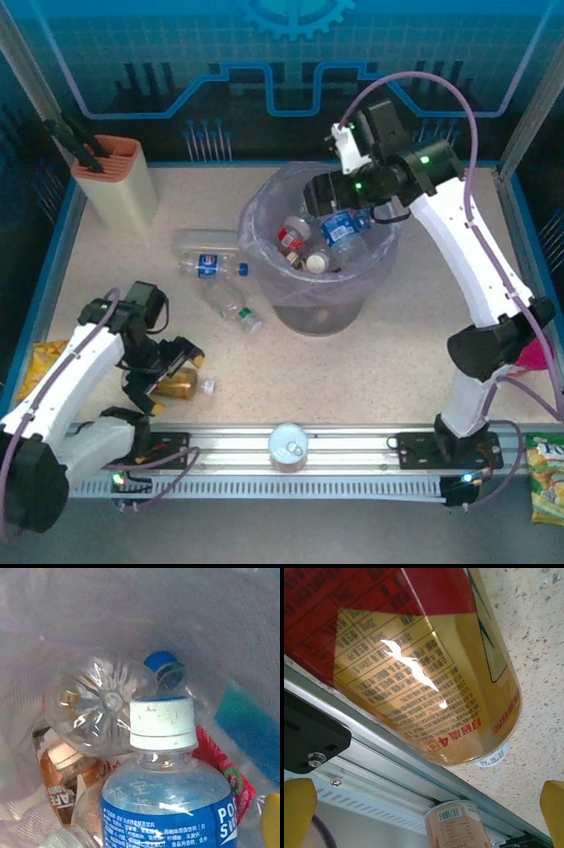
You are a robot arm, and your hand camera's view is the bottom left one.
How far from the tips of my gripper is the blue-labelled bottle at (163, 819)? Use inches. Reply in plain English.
The gap between the jaw tips and the blue-labelled bottle at (163, 819) is about 2 in.

